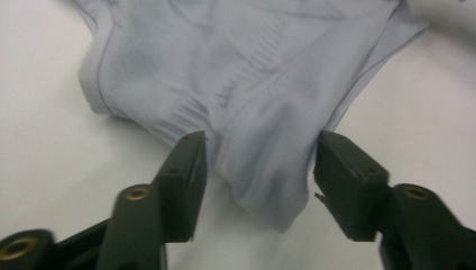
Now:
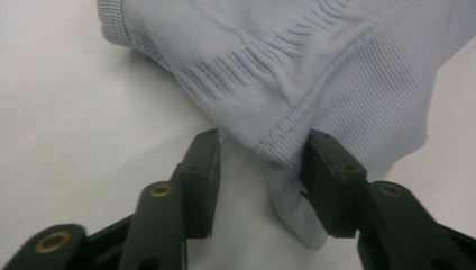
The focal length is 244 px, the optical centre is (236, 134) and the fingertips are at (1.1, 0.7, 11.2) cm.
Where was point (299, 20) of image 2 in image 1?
[232, 78]
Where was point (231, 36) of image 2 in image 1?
[182, 95]
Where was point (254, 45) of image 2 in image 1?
[199, 98]
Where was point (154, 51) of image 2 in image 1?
[126, 116]
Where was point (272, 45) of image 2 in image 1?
[211, 101]
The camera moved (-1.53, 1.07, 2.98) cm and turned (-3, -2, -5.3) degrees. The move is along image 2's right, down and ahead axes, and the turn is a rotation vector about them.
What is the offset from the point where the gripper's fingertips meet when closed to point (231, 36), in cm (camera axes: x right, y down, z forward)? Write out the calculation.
In image 1: (182, 95)
Lens distortion: small
Corrected for the turn = (182, 95) rotated by (3, 2, 5.3) degrees = (195, 78)
Parallax in y = 78 - 36 = 42 px
Pixels from centre = 78 - 134 = -56 px
Depth = (focal length * move down - pixels from centre * move ahead) / parallax = (244 * 1.07 - (-56) * 2.98) / 42 = (261.08 - (-166.88)) / 42 = 427.96 / 42 = 10.2 cm
Right of the camera = (x - centre x) * depth / focal length = (231 - 236) * 10.2 / 244 = -0.2 cm
Down from the camera = (y - centre y) * depth / focal length = (36 - 134) * 10.2 / 244 = -4.1 cm
From the fingertips = (right, down, depth) - fingertips = (-0.2, -4.1, 10.2) - (1.1, 0.7, 11.2) = (-1.3, -4.8, -1.0) cm
Is that point where the fingertips would close? no
